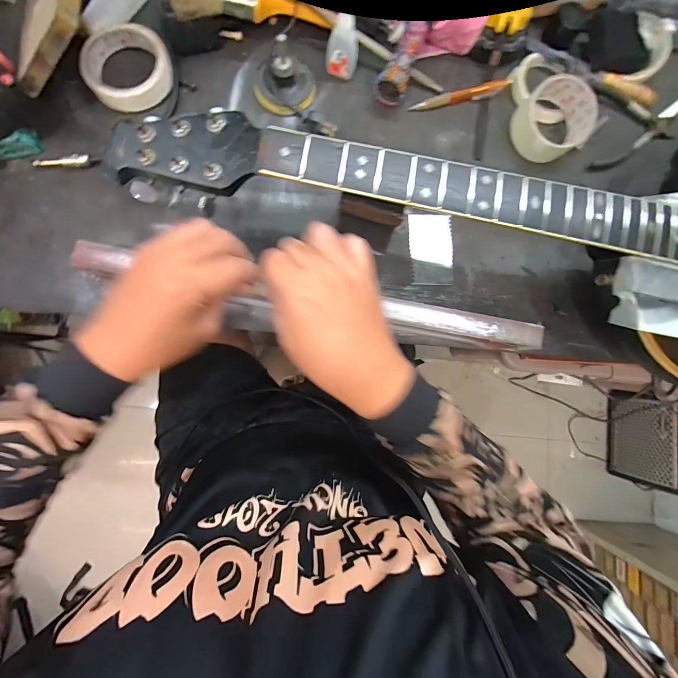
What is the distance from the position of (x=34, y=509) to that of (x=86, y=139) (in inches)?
15.02

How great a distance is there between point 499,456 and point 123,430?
4.212 feet

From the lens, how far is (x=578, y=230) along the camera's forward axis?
286 mm

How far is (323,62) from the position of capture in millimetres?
389

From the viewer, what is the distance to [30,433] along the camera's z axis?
0.764 ft

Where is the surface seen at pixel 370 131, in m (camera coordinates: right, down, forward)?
(0.040, -0.264, 0.393)

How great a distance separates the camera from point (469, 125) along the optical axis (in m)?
0.411

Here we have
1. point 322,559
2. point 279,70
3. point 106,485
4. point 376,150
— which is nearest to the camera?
point 322,559

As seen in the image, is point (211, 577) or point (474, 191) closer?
point (211, 577)

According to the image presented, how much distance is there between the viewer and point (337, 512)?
298 millimetres

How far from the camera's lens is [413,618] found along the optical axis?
0.186m

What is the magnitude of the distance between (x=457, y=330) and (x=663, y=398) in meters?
0.873

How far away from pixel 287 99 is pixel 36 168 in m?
0.292

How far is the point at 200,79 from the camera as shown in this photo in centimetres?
37.9

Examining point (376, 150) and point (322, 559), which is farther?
point (376, 150)

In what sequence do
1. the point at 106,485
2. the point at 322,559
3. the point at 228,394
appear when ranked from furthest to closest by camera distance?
the point at 106,485 > the point at 228,394 > the point at 322,559

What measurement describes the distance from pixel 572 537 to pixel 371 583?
0.212m

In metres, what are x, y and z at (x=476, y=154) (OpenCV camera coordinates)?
(0.179, -0.241, 0.403)

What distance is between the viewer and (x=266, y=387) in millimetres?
528

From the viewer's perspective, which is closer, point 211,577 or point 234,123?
point 211,577

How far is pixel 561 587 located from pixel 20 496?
1.361 feet

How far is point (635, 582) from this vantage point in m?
0.900

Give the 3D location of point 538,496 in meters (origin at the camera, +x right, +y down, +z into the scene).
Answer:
(0.193, 0.153, 0.299)
